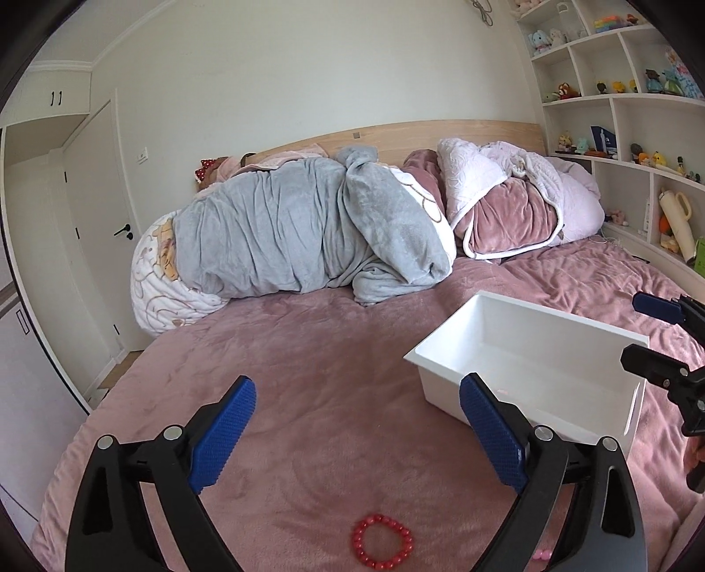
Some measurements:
Point to a pink blanket. Answer in JSON.
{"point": [309, 373]}
